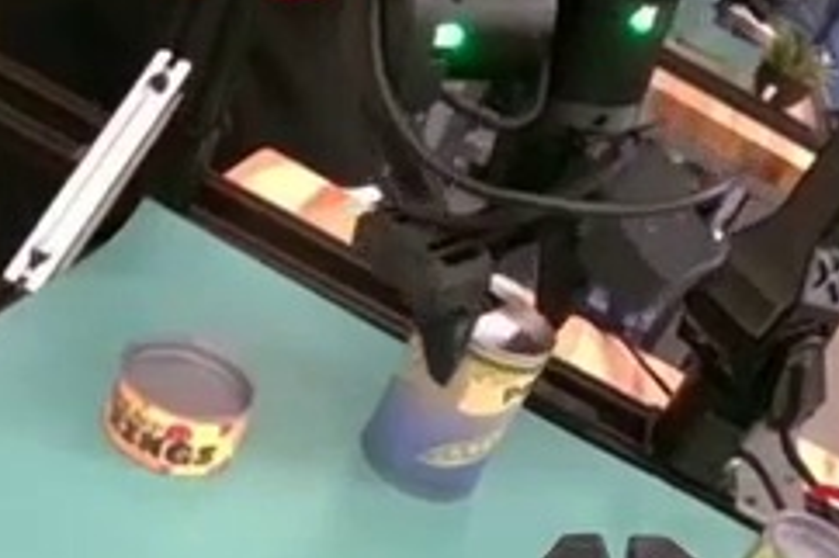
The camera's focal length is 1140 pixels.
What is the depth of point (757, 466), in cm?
72.4
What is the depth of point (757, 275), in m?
0.64
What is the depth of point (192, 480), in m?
0.52
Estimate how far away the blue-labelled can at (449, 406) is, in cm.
57.8
